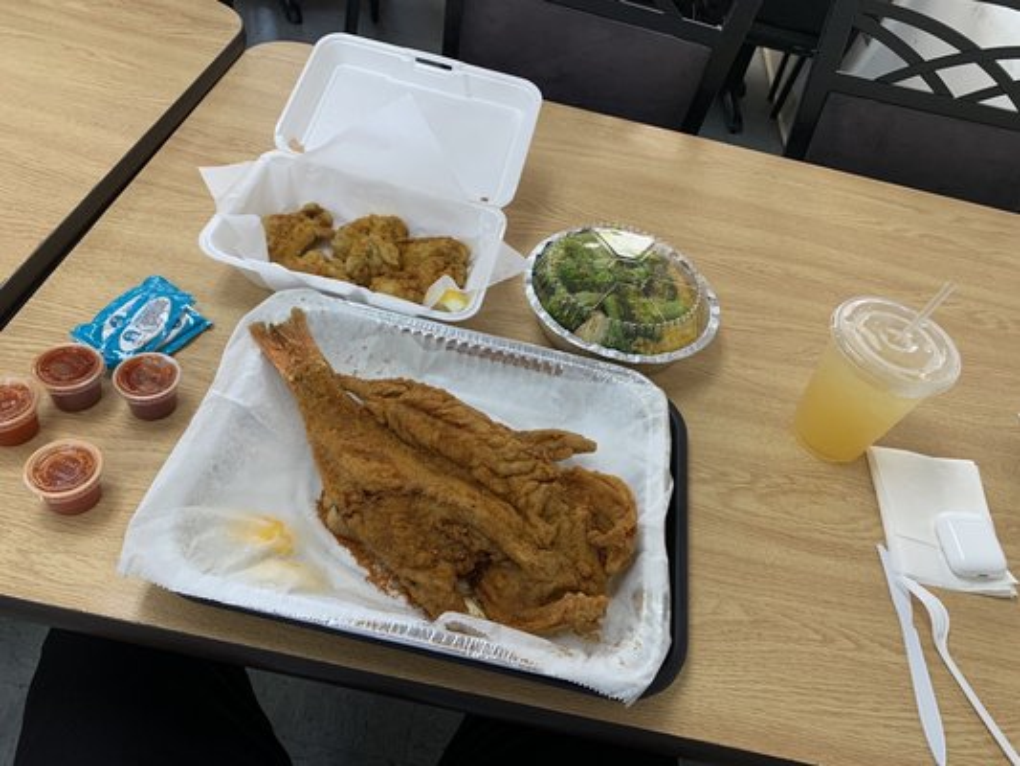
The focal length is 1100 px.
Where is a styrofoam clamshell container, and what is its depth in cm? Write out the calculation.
Pixel: (387, 177)
Opposite edges: (203, 230), (536, 112)
Apparent span = √((536 - 203)² + (230 - 112)²) = 353 px
Real span ≈ 32.2 cm
Distance = focal length · real span / apparent span = 1100 · 32.2 / 353 = 100.3 cm
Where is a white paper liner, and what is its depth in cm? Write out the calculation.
Pixel: (284, 487)
Opposite edges: (161, 472), (663, 514)
Apparent span = √((663 - 161)² + (514 - 472)²) = 504 px
Real span ≈ 34.9 cm
Distance = focal length · real span / apparent span = 1100 · 34.9 / 504 = 76.2 cm
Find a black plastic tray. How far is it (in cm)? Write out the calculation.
Pixel: (674, 586)
Opposite edges: (188, 598), (686, 556)
Apparent span = √((686 - 188)² + (598 - 556)²) = 500 px
Real span ≈ 35.6 cm
Distance = focal length · real span / apparent span = 1100 · 35.6 / 500 = 78.3 cm
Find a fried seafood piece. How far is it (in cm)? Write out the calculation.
Pixel: (450, 504)
Opposite edges: (251, 328), (607, 600)
Apparent span = √((607 - 251)² + (600 - 328)²) = 448 px
Real span ≈ 31.5 cm
Distance = focal length · real span / apparent span = 1100 · 31.5 / 448 = 77.3 cm
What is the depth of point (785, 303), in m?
0.985
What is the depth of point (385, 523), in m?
0.770
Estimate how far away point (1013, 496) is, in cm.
88.1
